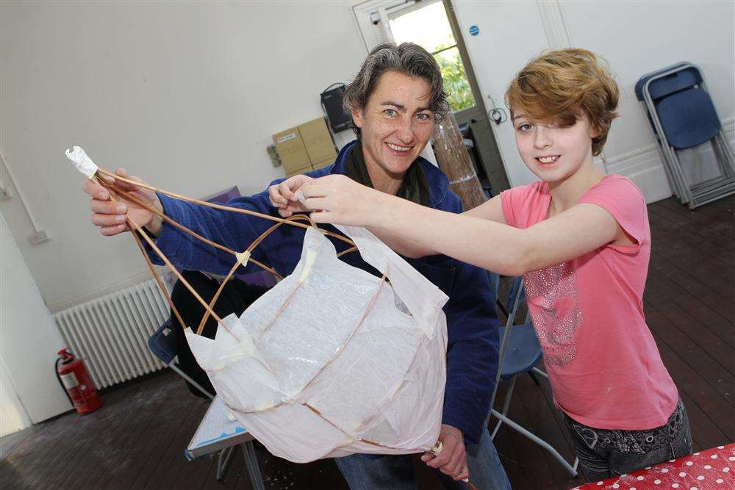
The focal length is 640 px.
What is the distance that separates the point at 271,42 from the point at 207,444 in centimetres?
433

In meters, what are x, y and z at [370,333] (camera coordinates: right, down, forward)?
(0.01, 0.13, 0.98)

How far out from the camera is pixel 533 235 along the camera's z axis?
1.08 metres

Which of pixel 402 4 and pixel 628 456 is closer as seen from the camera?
pixel 628 456

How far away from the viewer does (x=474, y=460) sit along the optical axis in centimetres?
156

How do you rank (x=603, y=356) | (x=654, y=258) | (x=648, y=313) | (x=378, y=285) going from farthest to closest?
1. (x=654, y=258)
2. (x=648, y=313)
3. (x=603, y=356)
4. (x=378, y=285)

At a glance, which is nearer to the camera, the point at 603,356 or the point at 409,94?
the point at 603,356

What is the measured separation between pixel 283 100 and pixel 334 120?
1.73 feet

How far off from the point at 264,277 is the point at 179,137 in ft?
5.70

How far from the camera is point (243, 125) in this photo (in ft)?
19.3

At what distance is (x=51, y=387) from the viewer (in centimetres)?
587

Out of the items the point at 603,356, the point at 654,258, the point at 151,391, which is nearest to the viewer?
the point at 603,356

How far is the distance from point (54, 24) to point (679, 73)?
5.55 meters

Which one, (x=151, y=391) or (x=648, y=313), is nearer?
(x=648, y=313)

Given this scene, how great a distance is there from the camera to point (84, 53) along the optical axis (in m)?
5.84

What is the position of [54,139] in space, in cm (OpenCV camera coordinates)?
(-289, -97, 593)

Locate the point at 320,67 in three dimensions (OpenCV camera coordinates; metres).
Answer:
(-0.42, -1.59, 5.76)

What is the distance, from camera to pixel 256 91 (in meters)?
5.83

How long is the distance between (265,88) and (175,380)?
9.09 feet

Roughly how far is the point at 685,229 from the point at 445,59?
2.70 m

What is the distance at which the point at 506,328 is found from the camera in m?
2.36

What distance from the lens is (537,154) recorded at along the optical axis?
1263 mm

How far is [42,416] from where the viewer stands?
5820mm
